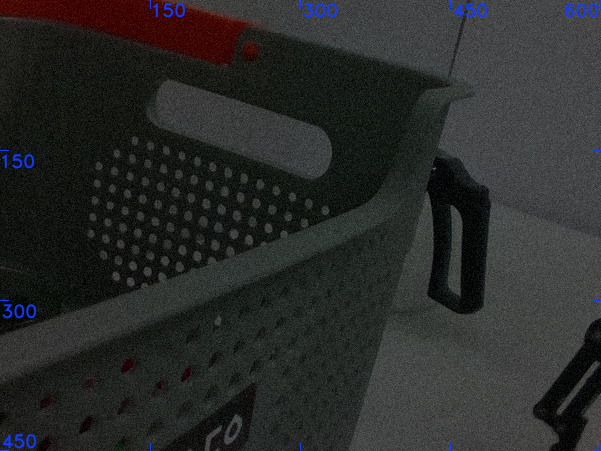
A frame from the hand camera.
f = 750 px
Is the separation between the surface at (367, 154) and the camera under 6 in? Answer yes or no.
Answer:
no
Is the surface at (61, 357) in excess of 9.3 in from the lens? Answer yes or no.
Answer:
no
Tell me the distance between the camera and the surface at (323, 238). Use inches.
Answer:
8.3
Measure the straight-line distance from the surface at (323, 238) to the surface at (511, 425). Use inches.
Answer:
11.1
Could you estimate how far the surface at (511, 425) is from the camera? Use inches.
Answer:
17.3
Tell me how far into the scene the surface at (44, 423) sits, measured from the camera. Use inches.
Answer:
5.6
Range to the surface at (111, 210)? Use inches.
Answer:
16.9
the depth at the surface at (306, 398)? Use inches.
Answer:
10.1
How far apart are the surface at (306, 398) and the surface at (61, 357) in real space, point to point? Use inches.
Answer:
5.4
